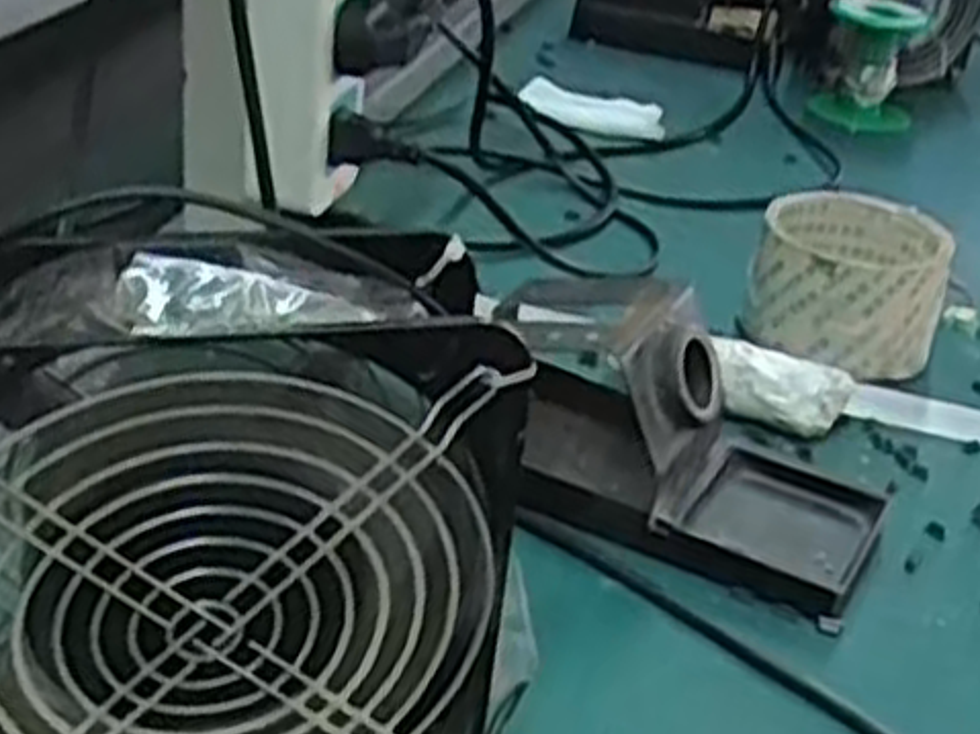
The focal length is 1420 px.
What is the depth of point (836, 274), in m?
0.62
